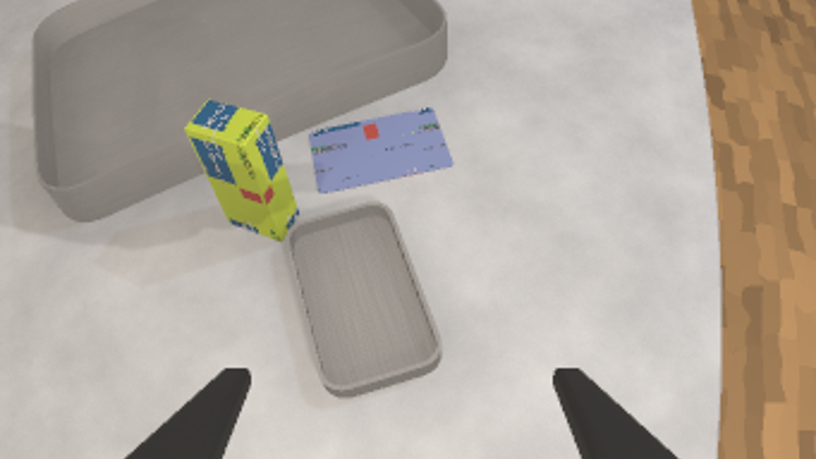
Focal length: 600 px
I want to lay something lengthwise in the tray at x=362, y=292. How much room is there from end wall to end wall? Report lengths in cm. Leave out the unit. 10
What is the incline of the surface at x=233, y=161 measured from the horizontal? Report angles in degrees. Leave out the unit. 90
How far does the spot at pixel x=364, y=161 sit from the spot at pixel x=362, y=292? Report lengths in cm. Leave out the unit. 9
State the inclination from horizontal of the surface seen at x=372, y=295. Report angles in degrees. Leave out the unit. 0
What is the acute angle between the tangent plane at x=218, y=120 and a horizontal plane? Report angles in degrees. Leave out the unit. 0
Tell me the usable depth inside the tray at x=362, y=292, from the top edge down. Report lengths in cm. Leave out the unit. 1
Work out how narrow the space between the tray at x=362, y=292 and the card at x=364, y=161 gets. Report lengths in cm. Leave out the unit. 2
